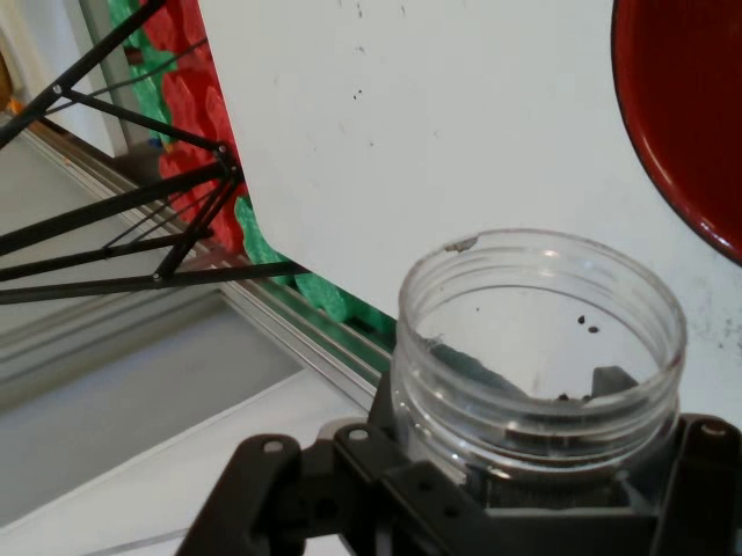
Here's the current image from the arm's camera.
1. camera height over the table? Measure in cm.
About 26.9 cm.
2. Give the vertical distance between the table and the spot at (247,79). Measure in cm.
About 0.0 cm.
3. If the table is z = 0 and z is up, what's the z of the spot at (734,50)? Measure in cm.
About 1.9 cm.
